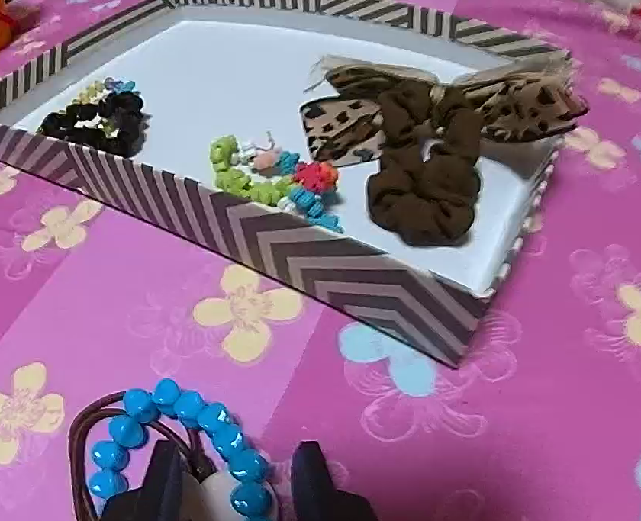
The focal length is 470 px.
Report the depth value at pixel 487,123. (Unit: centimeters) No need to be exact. 21 centimeters
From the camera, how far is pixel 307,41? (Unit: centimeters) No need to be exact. 32 centimeters
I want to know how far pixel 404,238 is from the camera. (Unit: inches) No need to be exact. 7 inches
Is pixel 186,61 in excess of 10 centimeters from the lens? yes
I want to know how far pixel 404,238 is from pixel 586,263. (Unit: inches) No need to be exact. 3 inches
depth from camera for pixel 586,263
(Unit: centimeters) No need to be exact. 18 centimeters
